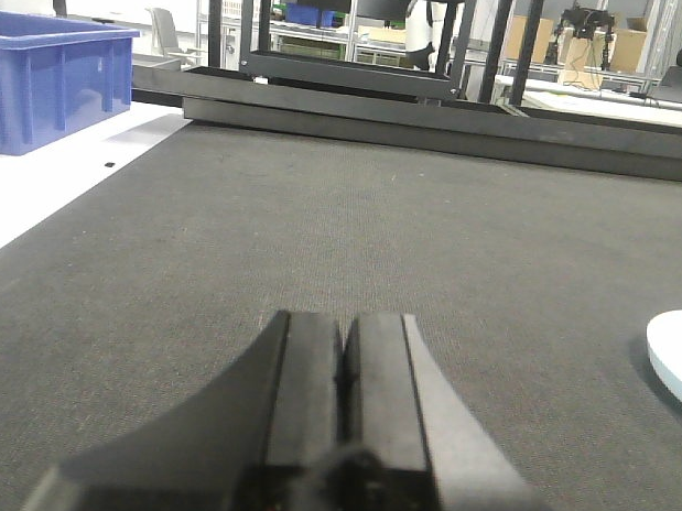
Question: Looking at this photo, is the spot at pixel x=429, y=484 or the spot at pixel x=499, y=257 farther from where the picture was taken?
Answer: the spot at pixel x=499, y=257

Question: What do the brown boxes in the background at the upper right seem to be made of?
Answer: They seem to be made of cardboard.

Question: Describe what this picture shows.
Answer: A gripper's two jaws reach over a dark grey work surface, with a blue bin at the left, part of a white round object at the right, and a cluttered workspace with boxes behind.

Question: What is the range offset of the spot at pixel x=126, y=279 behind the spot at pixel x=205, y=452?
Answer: 370 mm

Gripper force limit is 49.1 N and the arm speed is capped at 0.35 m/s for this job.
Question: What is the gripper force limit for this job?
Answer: The gripper force limit is 49.1 N.

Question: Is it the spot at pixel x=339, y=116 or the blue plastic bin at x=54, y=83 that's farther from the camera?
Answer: the spot at pixel x=339, y=116

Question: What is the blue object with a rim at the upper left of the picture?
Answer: It is a storage bin.

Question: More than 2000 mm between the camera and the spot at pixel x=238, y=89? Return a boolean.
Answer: false

